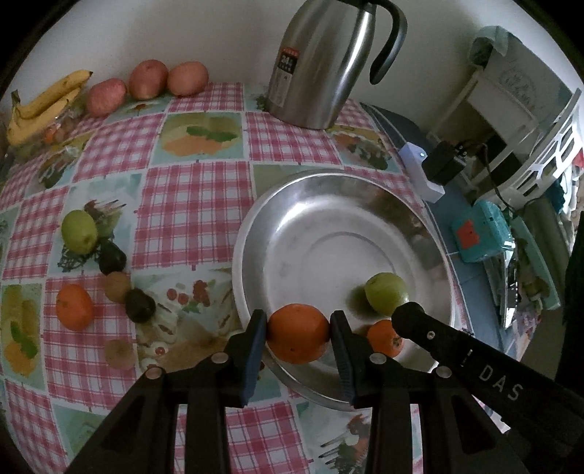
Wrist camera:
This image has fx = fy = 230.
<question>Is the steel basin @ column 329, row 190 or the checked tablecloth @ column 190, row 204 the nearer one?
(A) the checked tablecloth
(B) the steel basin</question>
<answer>A</answer>
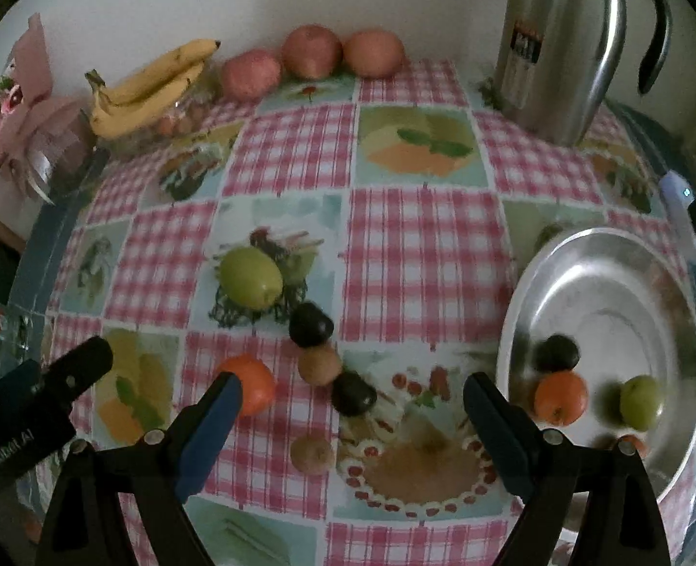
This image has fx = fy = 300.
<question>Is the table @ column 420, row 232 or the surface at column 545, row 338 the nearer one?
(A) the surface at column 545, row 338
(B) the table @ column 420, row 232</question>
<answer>A</answer>
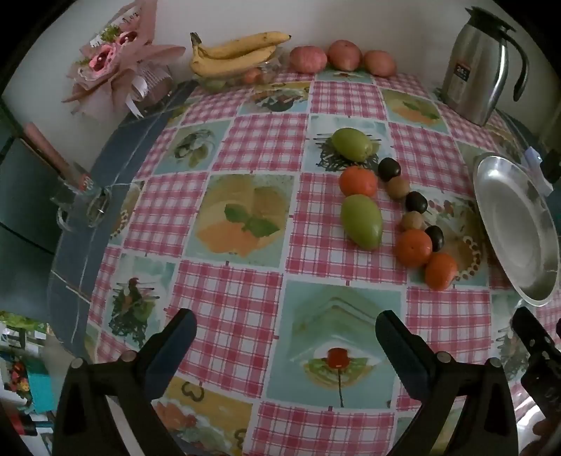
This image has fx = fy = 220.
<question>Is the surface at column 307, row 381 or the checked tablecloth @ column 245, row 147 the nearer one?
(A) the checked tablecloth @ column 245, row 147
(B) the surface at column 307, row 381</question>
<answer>B</answer>
